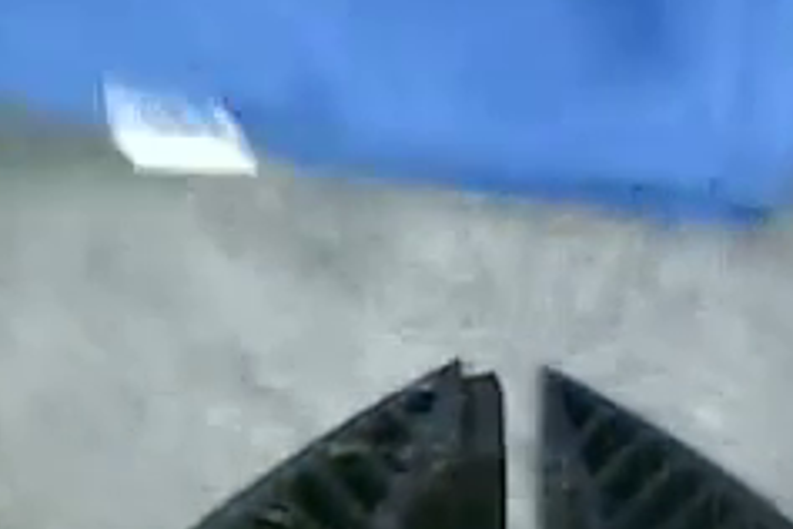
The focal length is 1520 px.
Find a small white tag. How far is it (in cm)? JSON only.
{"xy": [165, 132], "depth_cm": 20.3}
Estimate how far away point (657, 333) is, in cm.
20.3
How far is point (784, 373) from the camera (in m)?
0.203
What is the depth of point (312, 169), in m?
0.204
